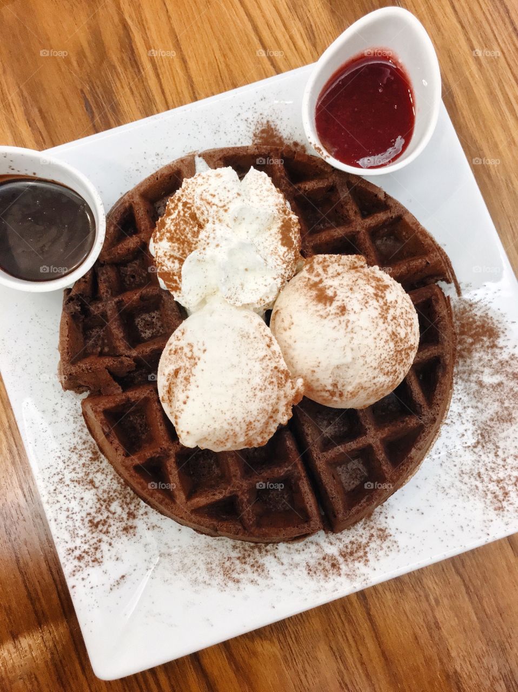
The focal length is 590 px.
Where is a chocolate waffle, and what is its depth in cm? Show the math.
Position in the image: (317, 434)
Edges: (62, 373), (453, 359)
Apparent size = √((453 - 62)² + (373 - 359)²) = 391 px
Actual size ≈ 17.8 cm
Depth = focal length · actual size / apparent size = 590 · 17.8 / 391 = 26.9 cm
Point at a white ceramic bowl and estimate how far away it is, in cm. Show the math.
Position in the image: (414, 62)
Edges: (349, 172), (406, 10)
Apparent size = √((406 - 349)² + (172 - 10)²) = 172 px
Actual size ≈ 7.6 cm
Depth = focal length · actual size / apparent size = 590 · 7.6 / 172 = 26.1 cm
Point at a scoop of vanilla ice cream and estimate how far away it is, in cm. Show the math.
Position in the image: (226, 380)
Edges: (206, 303), (245, 446)
Apparent size = √((245 - 206)² + (446 - 303)²) = 148 px
Actual size ≈ 5.9 cm
Depth = focal length · actual size / apparent size = 590 · 5.9 / 148 = 23.5 cm
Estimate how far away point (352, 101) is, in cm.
26.7
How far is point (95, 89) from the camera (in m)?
0.317
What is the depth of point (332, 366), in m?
0.236
